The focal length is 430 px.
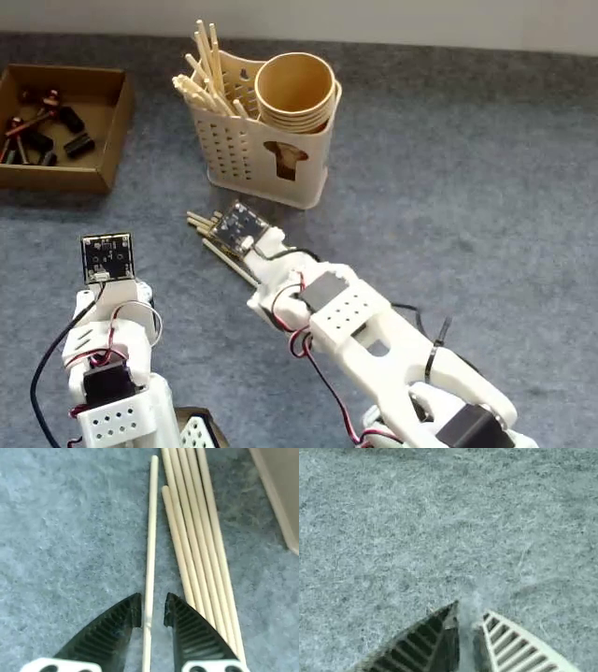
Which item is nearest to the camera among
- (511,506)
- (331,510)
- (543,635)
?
(543,635)

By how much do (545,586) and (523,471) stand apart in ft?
0.17

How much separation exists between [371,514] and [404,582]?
0.04 m

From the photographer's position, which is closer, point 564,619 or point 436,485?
point 564,619

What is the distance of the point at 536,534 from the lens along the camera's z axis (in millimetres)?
172

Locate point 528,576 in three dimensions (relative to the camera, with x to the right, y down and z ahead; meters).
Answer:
(0.031, 0.006, 0.166)

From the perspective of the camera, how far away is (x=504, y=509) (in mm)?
179

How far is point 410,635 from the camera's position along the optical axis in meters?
0.12

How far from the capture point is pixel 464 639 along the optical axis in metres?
0.16

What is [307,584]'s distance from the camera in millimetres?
187

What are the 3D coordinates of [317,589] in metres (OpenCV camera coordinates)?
(-0.055, 0.012, 0.185)

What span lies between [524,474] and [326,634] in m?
0.11

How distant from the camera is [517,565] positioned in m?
0.17

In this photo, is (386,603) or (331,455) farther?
(331,455)

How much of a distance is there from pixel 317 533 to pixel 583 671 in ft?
0.41

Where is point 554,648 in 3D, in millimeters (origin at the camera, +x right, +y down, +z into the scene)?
(38, 32, 154)

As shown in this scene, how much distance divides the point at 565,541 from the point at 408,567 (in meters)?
0.07

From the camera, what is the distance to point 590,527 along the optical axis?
0.17 meters

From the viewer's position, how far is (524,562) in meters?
0.17

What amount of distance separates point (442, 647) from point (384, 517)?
0.293 ft

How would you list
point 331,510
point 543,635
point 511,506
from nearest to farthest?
point 543,635 < point 511,506 < point 331,510

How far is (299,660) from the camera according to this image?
175mm

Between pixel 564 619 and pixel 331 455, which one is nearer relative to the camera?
pixel 564 619
